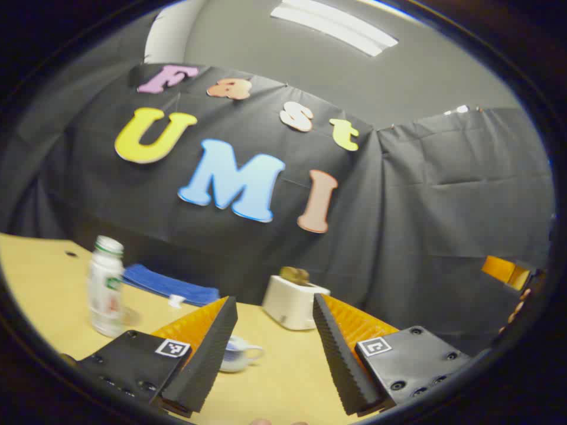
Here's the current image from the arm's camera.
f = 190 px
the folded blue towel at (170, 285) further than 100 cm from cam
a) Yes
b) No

b

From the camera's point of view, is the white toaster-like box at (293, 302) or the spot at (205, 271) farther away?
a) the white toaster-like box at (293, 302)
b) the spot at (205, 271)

b

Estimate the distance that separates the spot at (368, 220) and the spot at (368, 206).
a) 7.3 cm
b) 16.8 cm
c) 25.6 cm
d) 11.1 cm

a

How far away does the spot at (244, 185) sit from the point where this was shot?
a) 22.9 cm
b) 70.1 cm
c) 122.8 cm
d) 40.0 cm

b

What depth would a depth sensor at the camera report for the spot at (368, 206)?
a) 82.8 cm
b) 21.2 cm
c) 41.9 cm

a

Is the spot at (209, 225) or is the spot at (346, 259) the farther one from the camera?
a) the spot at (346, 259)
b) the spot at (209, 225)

a

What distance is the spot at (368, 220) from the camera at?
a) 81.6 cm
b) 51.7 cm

a

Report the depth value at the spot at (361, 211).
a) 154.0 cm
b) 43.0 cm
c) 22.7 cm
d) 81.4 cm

d

